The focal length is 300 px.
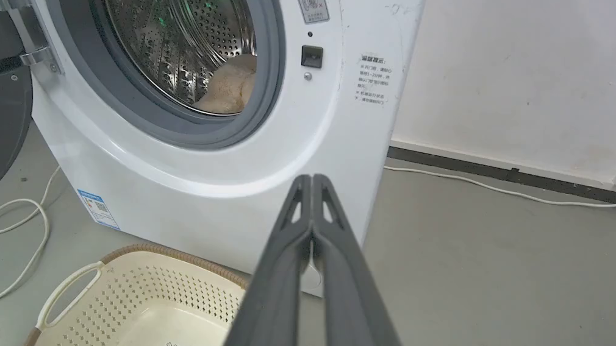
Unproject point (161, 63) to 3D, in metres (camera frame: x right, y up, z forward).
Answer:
(-0.281, 0.211, 0.559)

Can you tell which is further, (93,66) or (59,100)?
(59,100)

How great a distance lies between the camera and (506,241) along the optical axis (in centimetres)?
72.9

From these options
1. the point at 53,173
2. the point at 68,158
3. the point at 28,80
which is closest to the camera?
the point at 28,80

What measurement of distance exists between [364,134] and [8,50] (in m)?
0.48

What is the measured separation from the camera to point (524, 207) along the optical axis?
2.667 feet

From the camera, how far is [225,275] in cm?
47.7

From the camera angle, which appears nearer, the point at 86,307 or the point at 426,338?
the point at 86,307

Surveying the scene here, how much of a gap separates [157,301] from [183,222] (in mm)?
163

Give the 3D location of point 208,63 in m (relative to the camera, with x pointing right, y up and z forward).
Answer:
(-0.231, 0.254, 0.676)

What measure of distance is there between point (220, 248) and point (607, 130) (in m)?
0.97

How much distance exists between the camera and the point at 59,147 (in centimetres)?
53.7

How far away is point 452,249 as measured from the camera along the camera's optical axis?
2.326ft

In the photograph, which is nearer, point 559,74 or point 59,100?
point 59,100

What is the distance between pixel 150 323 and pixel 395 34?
0.62m

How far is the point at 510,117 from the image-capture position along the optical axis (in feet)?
2.57

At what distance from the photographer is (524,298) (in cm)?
62.0

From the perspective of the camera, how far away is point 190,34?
2.046ft

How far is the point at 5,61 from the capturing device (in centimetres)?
38.0

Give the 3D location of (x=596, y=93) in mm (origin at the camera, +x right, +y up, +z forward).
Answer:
(692, 190, 690)

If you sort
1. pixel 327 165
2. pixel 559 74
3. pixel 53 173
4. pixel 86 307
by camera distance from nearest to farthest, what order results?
pixel 327 165 < pixel 86 307 < pixel 559 74 < pixel 53 173

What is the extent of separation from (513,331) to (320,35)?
2.118ft

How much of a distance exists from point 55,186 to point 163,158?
1.933 ft
